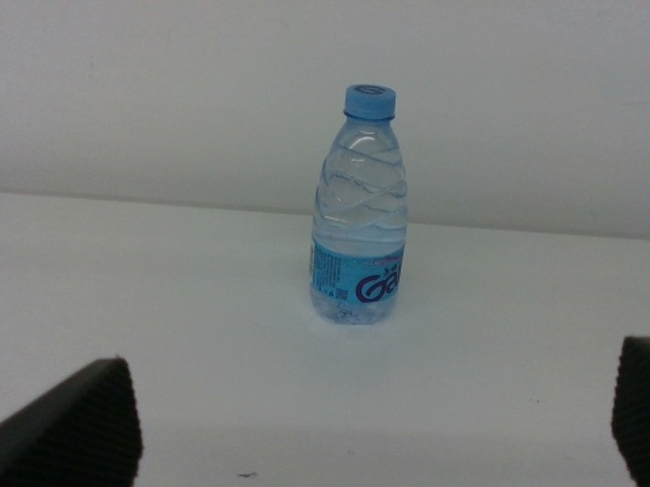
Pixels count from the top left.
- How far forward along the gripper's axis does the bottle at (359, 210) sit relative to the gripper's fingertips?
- I'd say 269 mm.
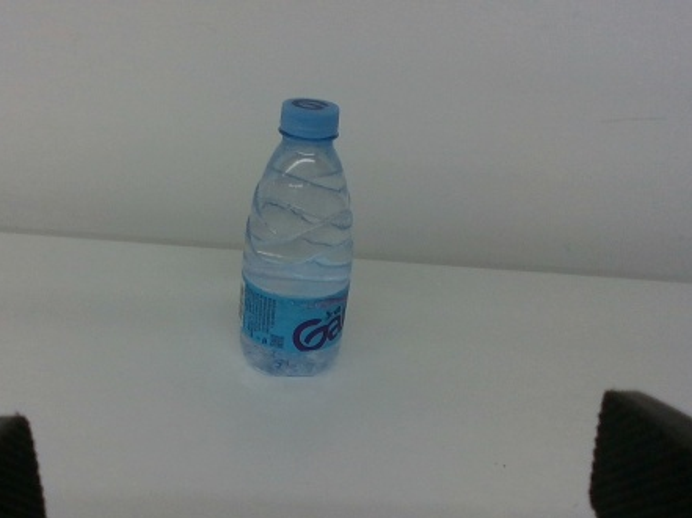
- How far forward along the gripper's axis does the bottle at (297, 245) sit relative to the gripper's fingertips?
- I'd say 270 mm.
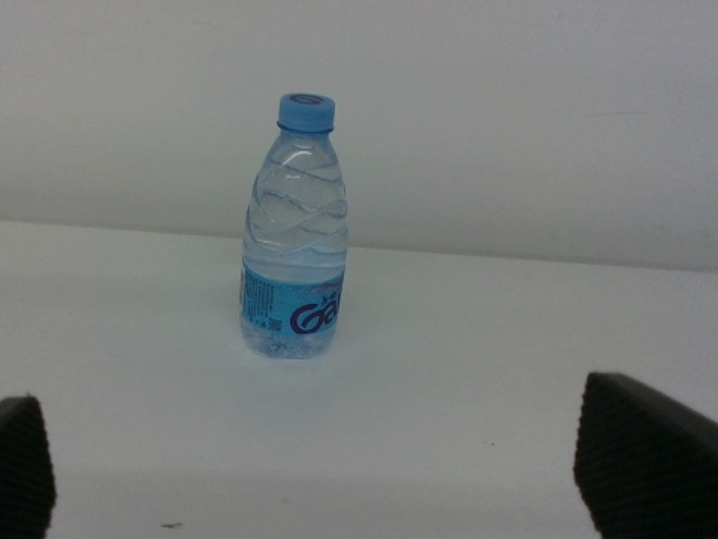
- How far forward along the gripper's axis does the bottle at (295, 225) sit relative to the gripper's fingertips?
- I'd say 270 mm.
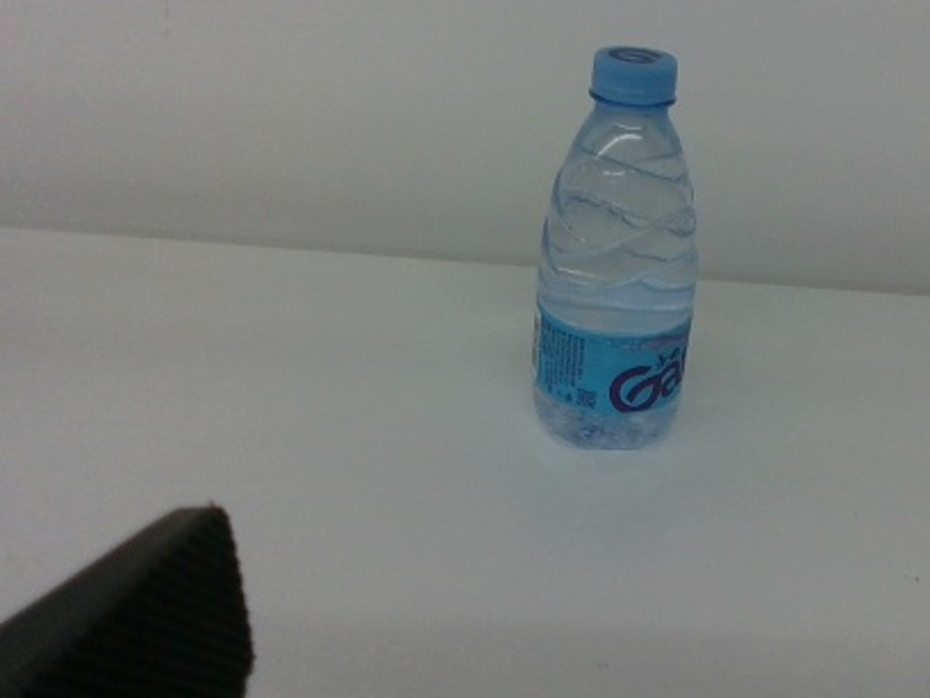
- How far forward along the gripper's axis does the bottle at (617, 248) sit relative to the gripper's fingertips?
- I'd say 270 mm.
